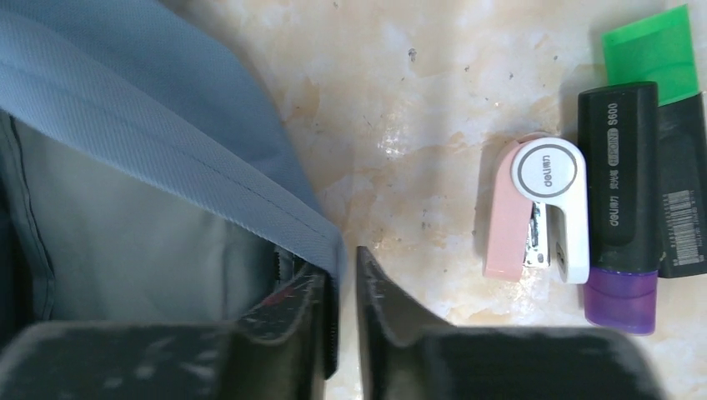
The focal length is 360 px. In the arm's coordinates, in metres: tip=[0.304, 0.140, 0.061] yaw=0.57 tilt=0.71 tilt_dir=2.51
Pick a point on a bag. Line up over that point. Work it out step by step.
Bag: pixel (162, 210)
Going straight down, the gripper lands at: (371, 222)
Offset right in the picture: about -0.122 m
Offset up in the picture: about 0.000 m
Picture right, in the arm's axes = (cos(yaw), sin(yaw)) = (cos(0.57), sin(0.57)) = (0.842, 0.540)
Picture up, in the arm's axes = (-sin(yaw), cos(yaw)) = (-0.540, 0.842)
Move = offset right * picture right + offset up * picture up = -0.122 * (0.842, 0.540) + 0.000 * (-0.540, 0.842) = (-0.103, -0.066) m
New position = tip + move = (0.304, 0.140) + (-0.103, -0.066) = (0.201, 0.074) m
Length of the move = sqrt((-0.103)^2 + (-0.066)^2) = 0.122 m
Lined up to begin with (within 0.02 m)? 0.122 >= 0.02, so no
